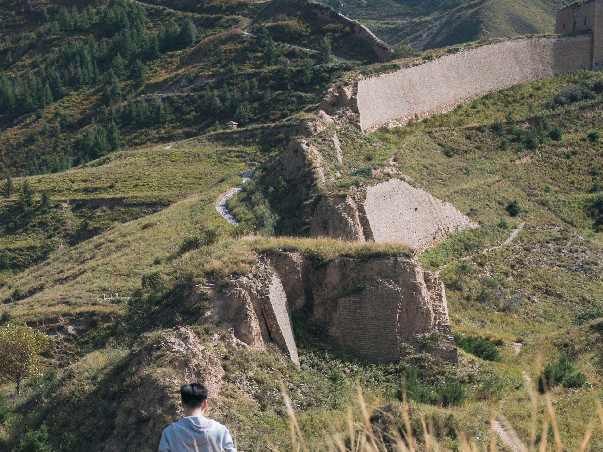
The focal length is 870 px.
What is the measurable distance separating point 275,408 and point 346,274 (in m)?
4.13

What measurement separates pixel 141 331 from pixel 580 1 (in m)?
47.9

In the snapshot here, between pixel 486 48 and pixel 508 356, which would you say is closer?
pixel 508 356

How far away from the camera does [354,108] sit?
1658 inches

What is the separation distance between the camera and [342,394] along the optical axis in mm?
16163

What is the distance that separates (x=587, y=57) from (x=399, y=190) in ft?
93.8

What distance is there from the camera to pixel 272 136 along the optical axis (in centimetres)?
5468

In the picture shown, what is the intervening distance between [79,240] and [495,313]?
27959mm

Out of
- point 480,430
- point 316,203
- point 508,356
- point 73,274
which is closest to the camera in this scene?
point 480,430

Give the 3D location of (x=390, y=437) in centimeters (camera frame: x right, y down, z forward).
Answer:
(110, 262, 1076)

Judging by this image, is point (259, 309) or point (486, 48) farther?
point (486, 48)

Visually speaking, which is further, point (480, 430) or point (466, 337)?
point (466, 337)

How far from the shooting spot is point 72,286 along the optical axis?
35600 millimetres

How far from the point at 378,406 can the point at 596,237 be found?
80.7 feet

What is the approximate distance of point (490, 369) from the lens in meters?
19.1

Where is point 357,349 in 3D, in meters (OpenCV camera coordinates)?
(1.15, 2.58, 18.15)

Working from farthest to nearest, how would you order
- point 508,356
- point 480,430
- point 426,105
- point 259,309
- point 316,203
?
1. point 426,105
2. point 316,203
3. point 508,356
4. point 259,309
5. point 480,430

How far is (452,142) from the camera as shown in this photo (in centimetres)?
4341

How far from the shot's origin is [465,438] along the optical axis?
3.55 metres

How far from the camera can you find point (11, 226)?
173 ft

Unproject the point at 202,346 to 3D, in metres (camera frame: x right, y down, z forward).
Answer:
(-1.79, 2.17, 15.48)

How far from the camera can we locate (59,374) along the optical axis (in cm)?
2085

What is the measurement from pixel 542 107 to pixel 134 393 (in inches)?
1500
